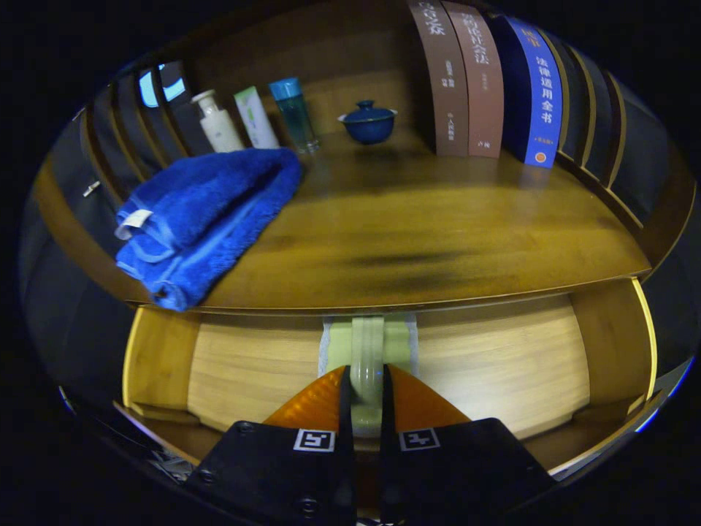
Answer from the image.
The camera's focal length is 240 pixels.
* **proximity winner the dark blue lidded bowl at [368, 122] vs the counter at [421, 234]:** The counter
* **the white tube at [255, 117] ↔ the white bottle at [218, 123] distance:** 6cm
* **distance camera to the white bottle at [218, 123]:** 24cm
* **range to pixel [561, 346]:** 16cm
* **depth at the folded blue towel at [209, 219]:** 15cm
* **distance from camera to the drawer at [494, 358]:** 18cm
